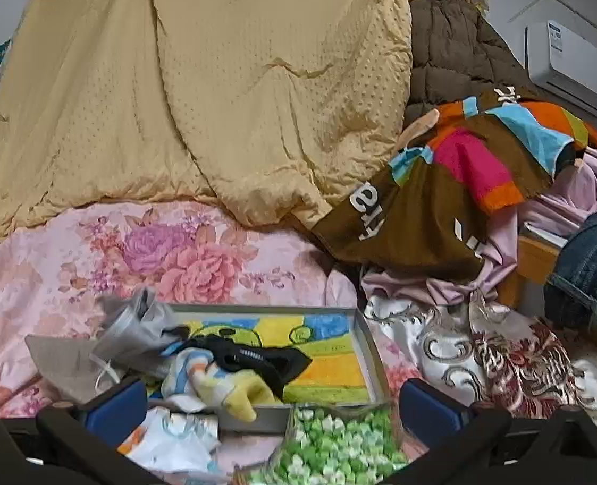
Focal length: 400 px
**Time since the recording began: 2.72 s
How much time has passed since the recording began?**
2.72 seconds

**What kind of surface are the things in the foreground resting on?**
They are resting on a pink, flower-patterned fabric, like bedding.

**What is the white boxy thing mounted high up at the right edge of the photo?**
It looks like a wall-mounted air conditioner.

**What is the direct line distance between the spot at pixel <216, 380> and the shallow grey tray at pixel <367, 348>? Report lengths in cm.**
22.9

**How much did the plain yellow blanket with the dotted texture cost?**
The photo can't show what the blanket cost, so I can't tell.

